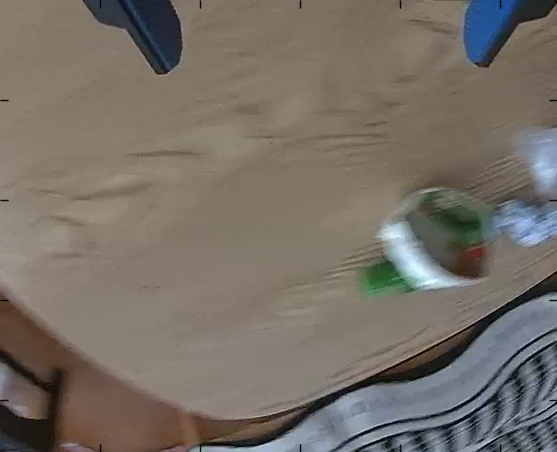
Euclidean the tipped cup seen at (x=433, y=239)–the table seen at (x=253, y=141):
5.4 in
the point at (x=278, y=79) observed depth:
8.5 in
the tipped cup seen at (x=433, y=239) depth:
10.8 in
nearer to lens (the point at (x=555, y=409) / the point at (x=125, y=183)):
the point at (x=125, y=183)
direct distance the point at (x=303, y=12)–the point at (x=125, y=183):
5.4 in
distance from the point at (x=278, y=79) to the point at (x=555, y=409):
57.6 in
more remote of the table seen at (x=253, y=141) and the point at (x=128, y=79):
the table seen at (x=253, y=141)
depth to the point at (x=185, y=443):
63.0 in
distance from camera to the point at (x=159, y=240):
10.6 in
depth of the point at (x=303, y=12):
7.6 in
